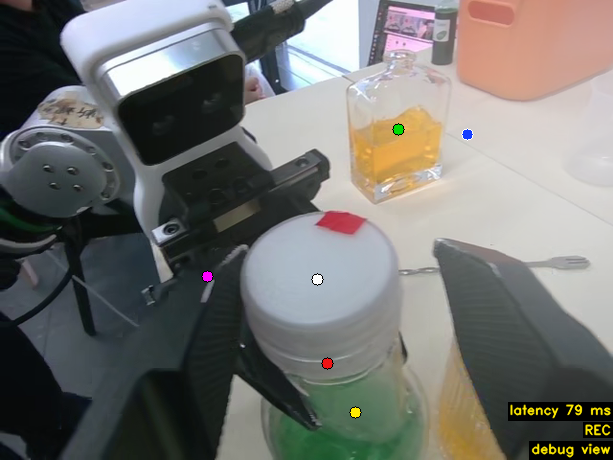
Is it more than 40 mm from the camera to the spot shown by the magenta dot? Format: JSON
{"value": true}
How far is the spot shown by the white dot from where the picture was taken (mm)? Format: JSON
{"value_mm": 82}
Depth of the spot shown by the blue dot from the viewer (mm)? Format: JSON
{"value_mm": 499}
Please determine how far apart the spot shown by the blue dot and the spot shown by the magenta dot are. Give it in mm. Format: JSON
{"value_mm": 495}
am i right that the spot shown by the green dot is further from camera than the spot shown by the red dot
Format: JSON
{"value": true}
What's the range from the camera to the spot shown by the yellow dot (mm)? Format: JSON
{"value_mm": 99}
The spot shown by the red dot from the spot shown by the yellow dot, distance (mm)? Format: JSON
{"value_mm": 29}
